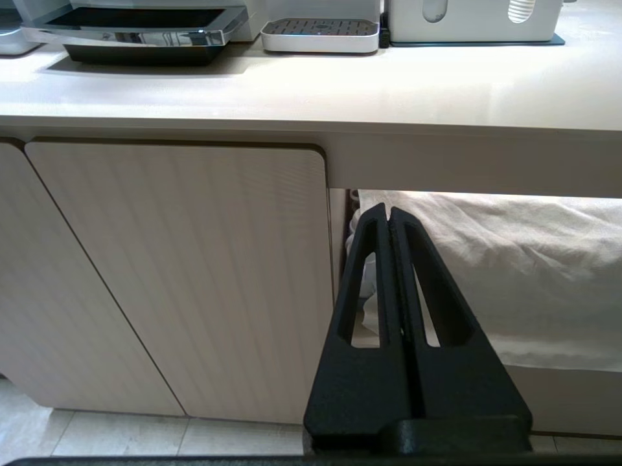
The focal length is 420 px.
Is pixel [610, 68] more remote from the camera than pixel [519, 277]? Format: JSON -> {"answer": false}
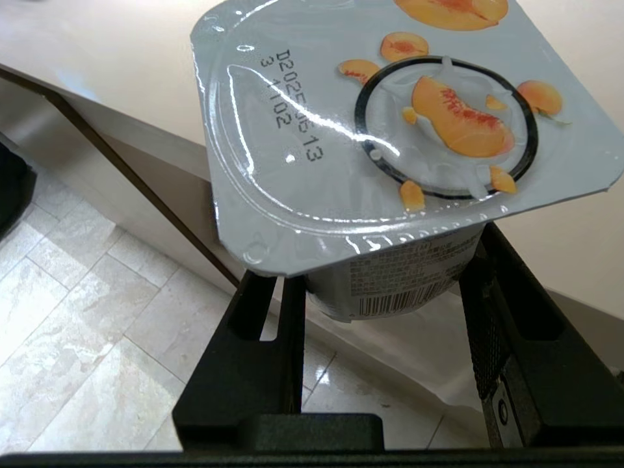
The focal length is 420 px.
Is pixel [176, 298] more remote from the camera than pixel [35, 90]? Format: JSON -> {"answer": true}
